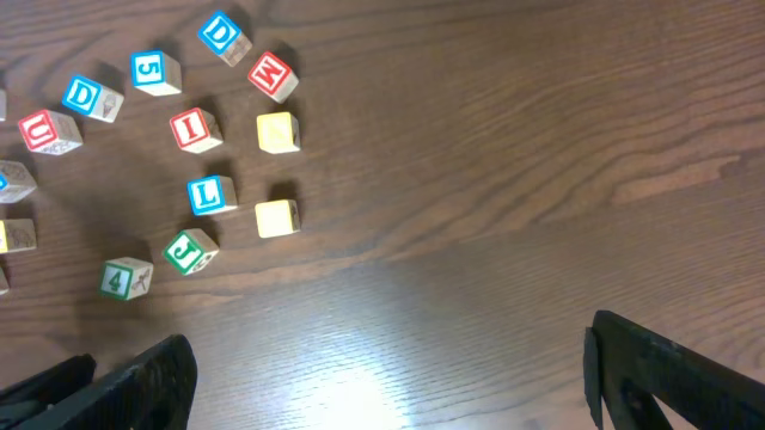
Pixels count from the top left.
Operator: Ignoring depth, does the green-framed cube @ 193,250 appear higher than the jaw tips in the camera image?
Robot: yes
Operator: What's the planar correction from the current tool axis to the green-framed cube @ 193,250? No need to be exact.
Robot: 17 cm left and 10 cm down
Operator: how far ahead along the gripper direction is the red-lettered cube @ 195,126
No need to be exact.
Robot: ~28 cm
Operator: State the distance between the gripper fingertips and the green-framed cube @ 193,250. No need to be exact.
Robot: ~31 cm
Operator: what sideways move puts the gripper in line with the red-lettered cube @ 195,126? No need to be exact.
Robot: 17 cm left
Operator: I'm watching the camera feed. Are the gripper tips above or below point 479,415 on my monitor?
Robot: above
